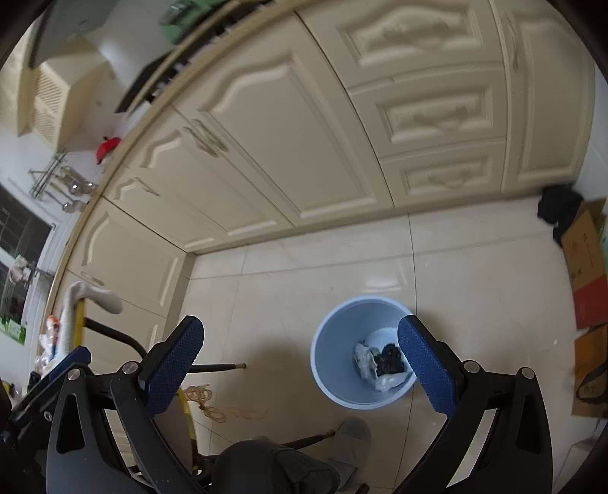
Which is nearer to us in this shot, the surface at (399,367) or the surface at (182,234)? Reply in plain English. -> That would be the surface at (399,367).
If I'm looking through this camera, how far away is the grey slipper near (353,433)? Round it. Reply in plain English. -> The camera is 54cm from the grey slipper near (353,433).
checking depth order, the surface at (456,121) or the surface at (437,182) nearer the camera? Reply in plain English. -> The surface at (456,121) is the nearer one.
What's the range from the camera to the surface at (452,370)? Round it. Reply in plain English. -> 6cm.
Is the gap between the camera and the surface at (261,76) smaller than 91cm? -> Yes.
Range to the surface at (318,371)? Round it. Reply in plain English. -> It's roughly 46cm from the lens.
